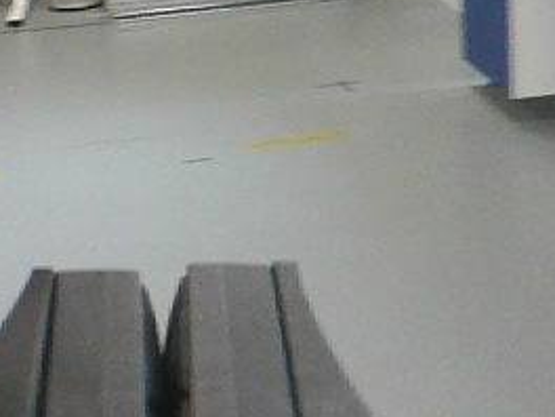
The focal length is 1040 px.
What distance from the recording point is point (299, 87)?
10.681 ft

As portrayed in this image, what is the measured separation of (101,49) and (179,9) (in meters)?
0.559

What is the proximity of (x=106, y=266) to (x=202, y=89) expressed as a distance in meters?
1.202

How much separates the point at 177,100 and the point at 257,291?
123.35 inches

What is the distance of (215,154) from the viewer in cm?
275.8

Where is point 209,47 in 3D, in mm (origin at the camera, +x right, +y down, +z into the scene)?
(-243, -583, 3732)

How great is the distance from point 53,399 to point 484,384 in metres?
1.741

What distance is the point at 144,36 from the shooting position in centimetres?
391.2

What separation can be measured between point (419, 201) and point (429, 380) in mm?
721

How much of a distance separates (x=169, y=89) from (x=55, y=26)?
3.636 ft

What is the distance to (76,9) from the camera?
14.424 ft

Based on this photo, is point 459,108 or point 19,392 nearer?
point 19,392

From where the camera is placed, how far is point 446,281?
6.863 feet

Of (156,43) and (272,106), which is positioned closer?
(272,106)

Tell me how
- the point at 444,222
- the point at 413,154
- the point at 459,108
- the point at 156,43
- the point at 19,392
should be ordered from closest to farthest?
the point at 19,392, the point at 444,222, the point at 413,154, the point at 459,108, the point at 156,43

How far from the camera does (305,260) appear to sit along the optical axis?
219.9 centimetres

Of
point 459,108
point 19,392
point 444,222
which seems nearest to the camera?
point 19,392

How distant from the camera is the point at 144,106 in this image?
3162mm

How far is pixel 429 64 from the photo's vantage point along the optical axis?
11.125ft

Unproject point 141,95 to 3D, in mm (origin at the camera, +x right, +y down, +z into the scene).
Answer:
(-427, -354, 3251)

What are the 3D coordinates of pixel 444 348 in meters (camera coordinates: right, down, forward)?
(0.284, 0.236, 1.878)

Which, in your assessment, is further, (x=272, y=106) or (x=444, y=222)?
(x=272, y=106)

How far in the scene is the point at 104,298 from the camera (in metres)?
0.108
